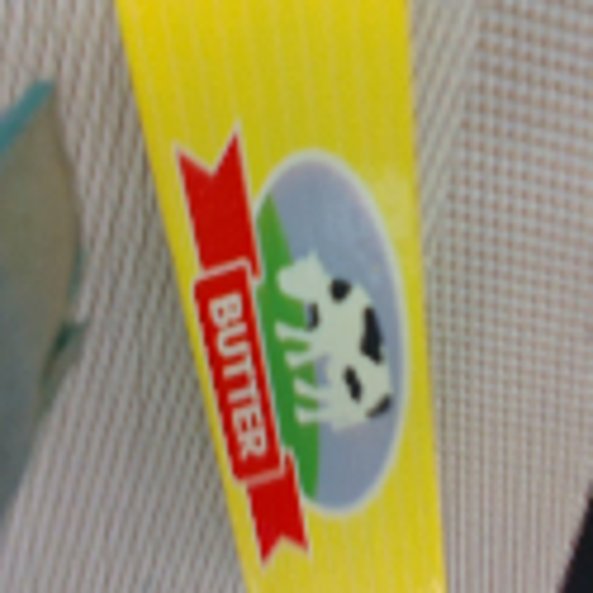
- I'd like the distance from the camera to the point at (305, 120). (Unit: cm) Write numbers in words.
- Eight centimetres
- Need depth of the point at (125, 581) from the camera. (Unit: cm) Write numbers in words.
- Fourteen centimetres
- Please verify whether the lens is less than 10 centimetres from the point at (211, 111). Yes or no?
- Yes
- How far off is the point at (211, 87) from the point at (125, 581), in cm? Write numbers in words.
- Ten centimetres
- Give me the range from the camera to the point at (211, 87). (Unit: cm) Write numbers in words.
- Eight centimetres
